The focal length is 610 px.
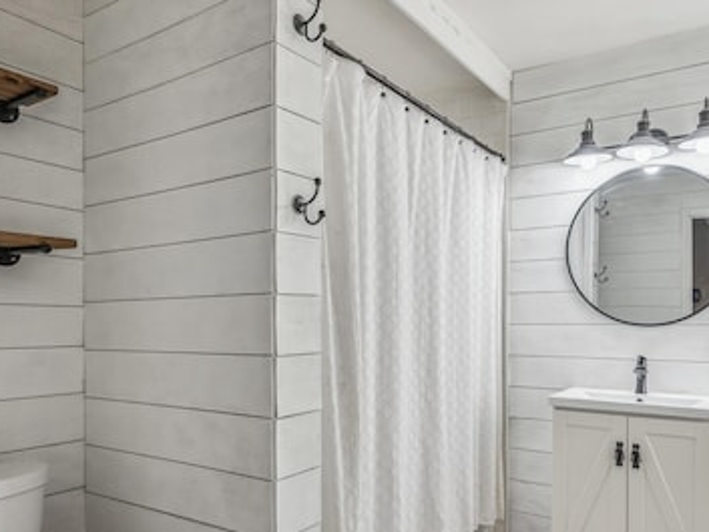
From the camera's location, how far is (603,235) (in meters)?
2.73

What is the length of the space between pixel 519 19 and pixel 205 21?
1401mm

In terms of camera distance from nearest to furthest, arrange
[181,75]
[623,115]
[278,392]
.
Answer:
[278,392] → [181,75] → [623,115]

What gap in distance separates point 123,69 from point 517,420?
2.22 m

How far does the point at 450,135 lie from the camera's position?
2.60 metres

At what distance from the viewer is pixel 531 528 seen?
2.81 m

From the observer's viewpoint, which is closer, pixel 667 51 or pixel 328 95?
pixel 328 95

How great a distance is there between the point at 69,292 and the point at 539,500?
2233 mm

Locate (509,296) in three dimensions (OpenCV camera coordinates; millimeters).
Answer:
(783, 157, 2981)

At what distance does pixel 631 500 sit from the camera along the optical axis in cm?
215

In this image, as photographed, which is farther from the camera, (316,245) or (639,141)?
(639,141)

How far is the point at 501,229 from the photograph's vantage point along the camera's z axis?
3018 mm

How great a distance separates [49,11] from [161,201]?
0.75 m

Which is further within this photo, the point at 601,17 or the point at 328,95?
the point at 601,17

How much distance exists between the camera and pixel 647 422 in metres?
2.15

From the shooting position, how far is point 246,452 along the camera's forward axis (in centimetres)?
156

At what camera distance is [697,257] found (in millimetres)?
2489

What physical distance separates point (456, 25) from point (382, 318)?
1.31m

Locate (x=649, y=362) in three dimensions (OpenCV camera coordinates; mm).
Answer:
(1314, 428, 2551)

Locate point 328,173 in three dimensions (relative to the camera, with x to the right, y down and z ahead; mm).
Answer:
(-72, -279, 1946)

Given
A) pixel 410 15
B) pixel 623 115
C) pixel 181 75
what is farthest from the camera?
pixel 623 115

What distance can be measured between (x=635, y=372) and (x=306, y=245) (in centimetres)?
171

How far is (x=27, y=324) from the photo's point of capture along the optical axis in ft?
6.34
